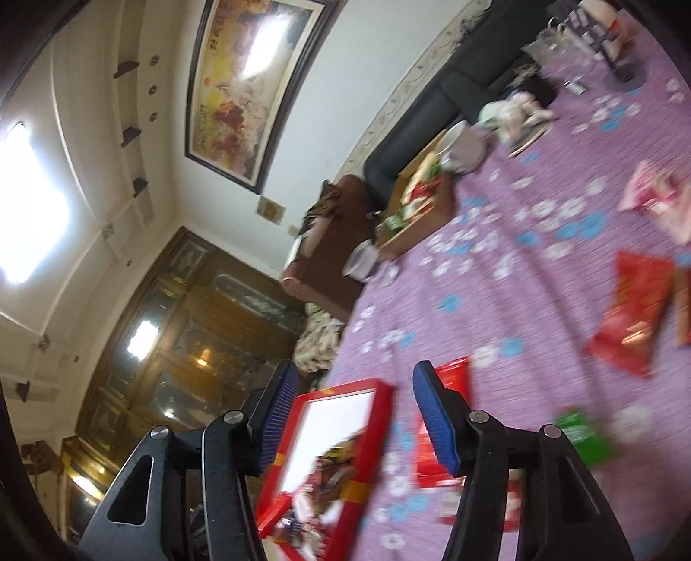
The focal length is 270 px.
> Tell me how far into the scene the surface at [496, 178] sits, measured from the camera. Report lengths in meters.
0.31
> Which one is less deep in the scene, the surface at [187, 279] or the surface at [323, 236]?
surface at [323, 236]
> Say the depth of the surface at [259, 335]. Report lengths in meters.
3.23
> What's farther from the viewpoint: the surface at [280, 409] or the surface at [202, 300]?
surface at [202, 300]
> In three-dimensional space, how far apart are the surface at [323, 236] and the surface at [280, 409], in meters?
1.51
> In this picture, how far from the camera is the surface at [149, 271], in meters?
2.77
